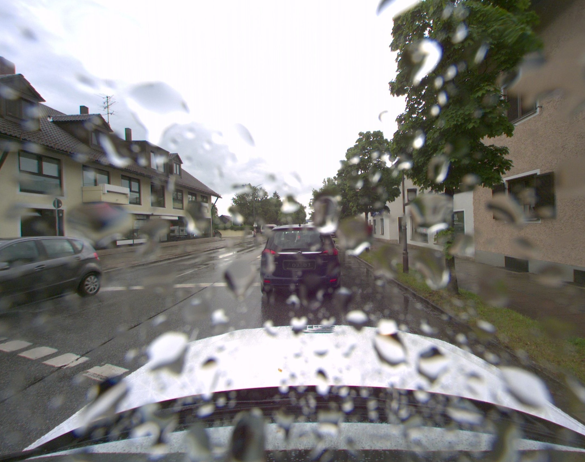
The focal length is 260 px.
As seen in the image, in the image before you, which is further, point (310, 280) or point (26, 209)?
point (26, 209)

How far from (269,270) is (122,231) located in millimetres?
23540

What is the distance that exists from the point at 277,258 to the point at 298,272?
0.53 meters

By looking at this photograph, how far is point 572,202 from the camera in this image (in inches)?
223

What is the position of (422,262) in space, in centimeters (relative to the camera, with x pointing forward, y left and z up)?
(1040, -533, -127)

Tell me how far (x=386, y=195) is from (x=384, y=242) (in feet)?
38.7

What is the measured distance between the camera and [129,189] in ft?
64.9

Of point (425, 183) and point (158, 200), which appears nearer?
point (425, 183)

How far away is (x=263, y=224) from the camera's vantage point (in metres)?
59.8

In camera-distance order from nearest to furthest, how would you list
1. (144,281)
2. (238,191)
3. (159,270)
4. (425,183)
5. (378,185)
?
1. (425,183)
2. (144,281)
3. (159,270)
4. (378,185)
5. (238,191)

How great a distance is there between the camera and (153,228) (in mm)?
24712

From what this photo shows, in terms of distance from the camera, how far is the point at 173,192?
2897 centimetres

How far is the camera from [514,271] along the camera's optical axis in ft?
23.7

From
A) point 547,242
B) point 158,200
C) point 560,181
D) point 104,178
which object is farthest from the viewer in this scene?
point 158,200

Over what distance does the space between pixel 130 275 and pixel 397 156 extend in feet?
27.8

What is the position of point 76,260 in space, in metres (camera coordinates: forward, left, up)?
(6.72, 5.18, -0.70)

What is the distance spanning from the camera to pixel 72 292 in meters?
6.57

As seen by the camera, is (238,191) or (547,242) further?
(238,191)

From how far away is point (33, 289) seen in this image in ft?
18.6

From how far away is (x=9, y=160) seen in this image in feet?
45.0

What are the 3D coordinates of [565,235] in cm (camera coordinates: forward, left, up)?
(592, -662, -10)

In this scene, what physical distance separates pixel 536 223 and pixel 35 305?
12050mm

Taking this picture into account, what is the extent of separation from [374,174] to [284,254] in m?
8.21
